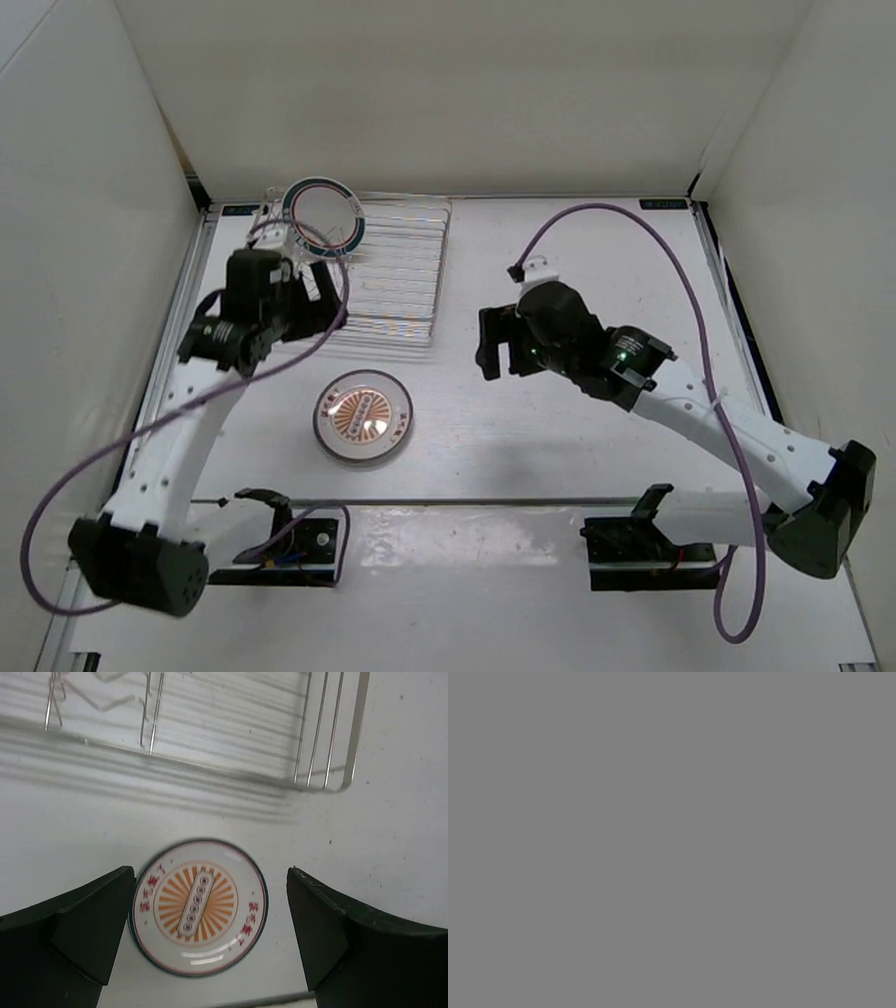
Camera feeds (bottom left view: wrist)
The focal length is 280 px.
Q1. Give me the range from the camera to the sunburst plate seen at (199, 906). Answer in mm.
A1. 363 mm.

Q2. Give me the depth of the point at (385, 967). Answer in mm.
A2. 60 mm.

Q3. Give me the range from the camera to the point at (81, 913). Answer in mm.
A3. 95 mm.

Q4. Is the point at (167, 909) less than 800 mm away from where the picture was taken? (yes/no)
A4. Yes.

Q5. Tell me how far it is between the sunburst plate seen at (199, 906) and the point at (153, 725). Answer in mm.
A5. 237 mm.

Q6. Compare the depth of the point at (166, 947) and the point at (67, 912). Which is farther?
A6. The point at (166, 947).

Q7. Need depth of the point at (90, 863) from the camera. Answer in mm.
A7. 325 mm.

